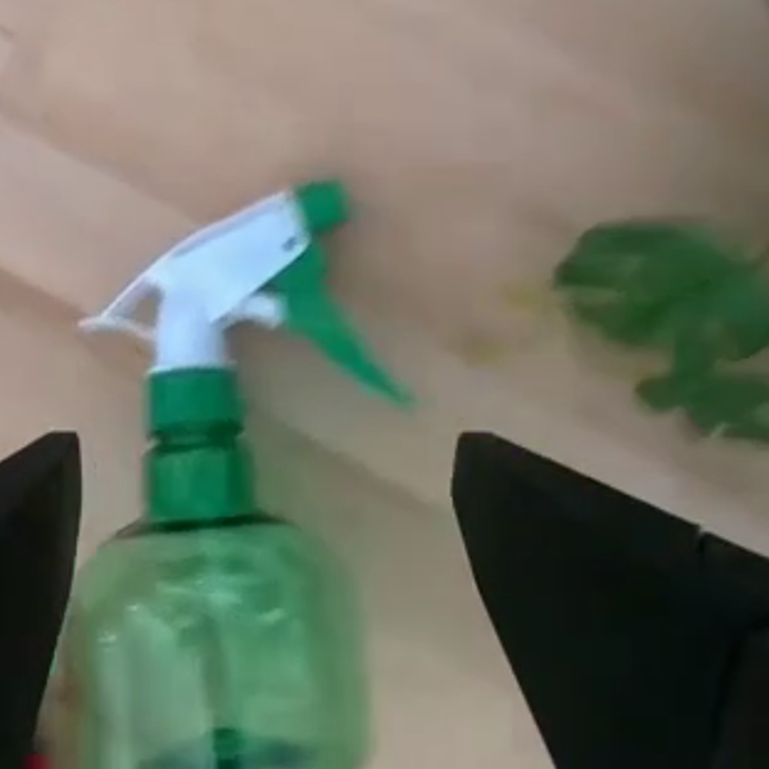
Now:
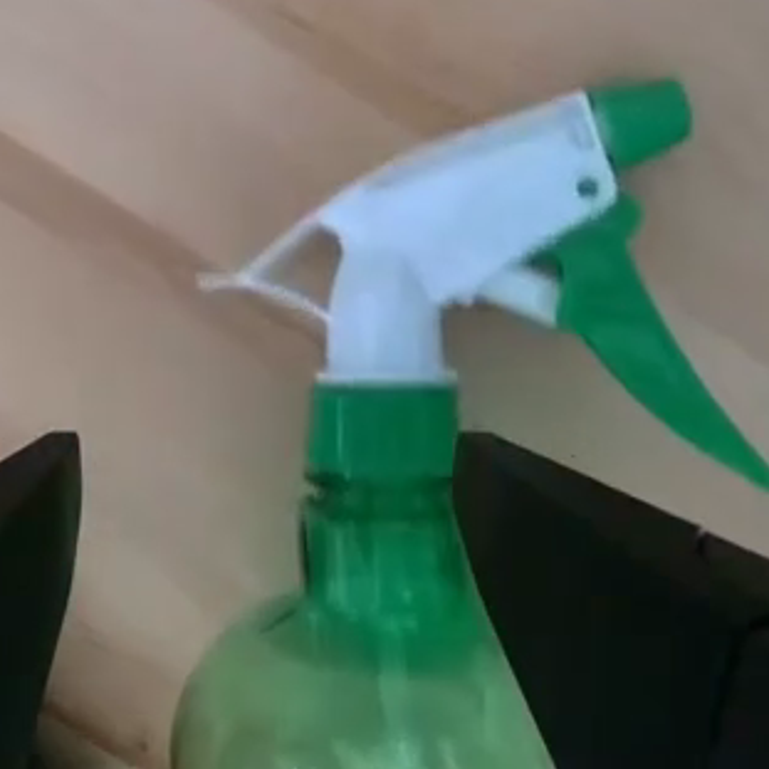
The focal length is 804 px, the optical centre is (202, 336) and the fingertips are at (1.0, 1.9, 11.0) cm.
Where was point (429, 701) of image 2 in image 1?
[232, 547]
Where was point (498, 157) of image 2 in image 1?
[243, 229]
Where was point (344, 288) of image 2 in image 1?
[165, 316]
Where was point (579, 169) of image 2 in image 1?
[287, 233]
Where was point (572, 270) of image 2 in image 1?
[289, 292]
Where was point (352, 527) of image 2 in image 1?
[175, 455]
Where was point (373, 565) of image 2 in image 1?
[188, 474]
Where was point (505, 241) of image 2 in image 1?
[250, 278]
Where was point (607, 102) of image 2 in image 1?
[300, 195]
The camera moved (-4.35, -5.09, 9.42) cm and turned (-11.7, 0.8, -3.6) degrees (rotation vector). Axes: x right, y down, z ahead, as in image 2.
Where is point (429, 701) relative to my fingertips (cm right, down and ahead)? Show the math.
Match in image 1: (232, 547)
Lens distortion: small
Corrected for the turn = (232, 547) rotated by (11.7, -0.8, 3.6) degrees = (212, 379)
Shift in y = 379 - 701 = -322 px
Pixels from centre = 379 - 336 = 43 px
Depth = (focal length · move down - pixels from centre · move ahead) / shift = (804 · (-5.09) - 43 · 9.42) / (-322) = (-4092.36 - 405.06) / (-322) = -4497.42 / (-322) = 14.0 cm
Right of the camera = (x - centre x) · depth / focal length = (429 - 202) · 14.0 / 804 = 4.0 cm
Down from the camera = (y - centre y) · depth / focal length = (701 - 336) · 14.0 / 804 = 6.4 cm
Offset = (right, down, depth) - fingertips = (4.0, 6.4, 14.0) - (1.0, 1.9, 11.0) = (3.0, 4.5, 3.0) cm
Between the fingers? no
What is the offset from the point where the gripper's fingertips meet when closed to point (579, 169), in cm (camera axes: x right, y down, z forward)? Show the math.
Match in image 1: (287, 233)
Lens distortion: small
Corrected for the turn = (287, 233) rotated by (11.7, -0.8, 3.6) degrees = (291, 65)
Shift in x = 291 - 579 = -288 px
Pixels from centre = 291 - 202 = 89 px
Depth = (focal length · move right - pixels from centre · move ahead) / shift = (804 · (-4.35) - 89 · 9.42) / (-288) = (-3497.4 - 838.38) / (-288) = -4335.78 / (-288) = 15.1 cm
Right of the camera = (x - centre x) · depth / focal length = (579 - 202) · 15.1 / 804 = 7.1 cm
Down from the camera = (y - centre y) · depth / focal length = (169 - 336) · 15.1 / 804 = -3.1 cm
Offset = (right, down, depth) - fingertips = (7.1, -3.1, 15.1) - (1.0, 1.9, 11.0) = (6.1, -5.0, 4.1) cm
Between the fingers? no
